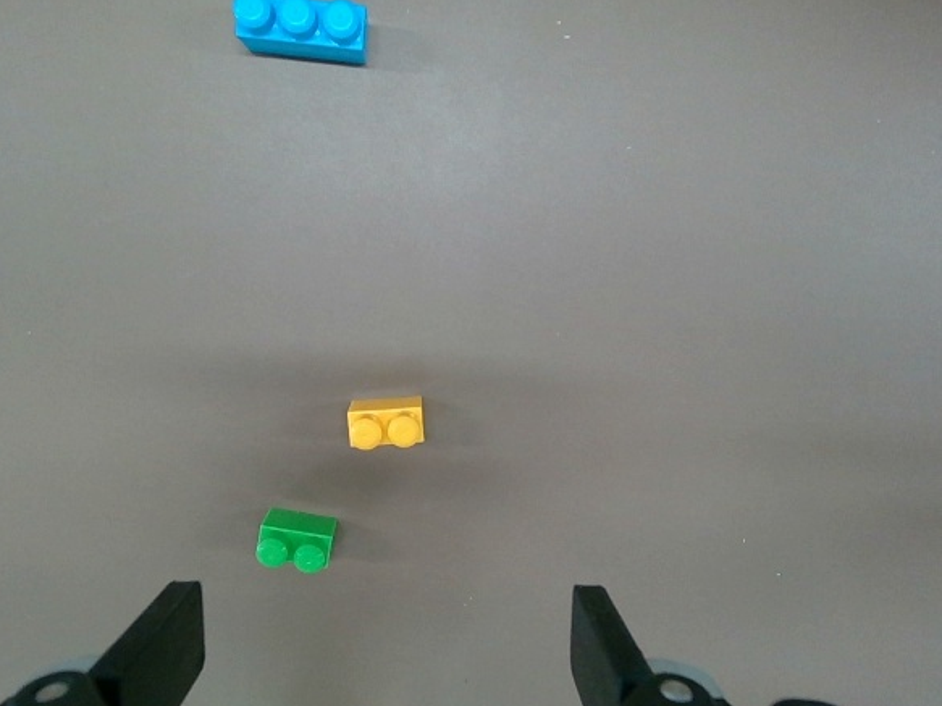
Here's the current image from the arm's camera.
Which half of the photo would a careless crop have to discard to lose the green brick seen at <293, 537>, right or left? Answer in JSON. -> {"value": "left"}
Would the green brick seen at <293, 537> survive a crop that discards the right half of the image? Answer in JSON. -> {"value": "yes"}
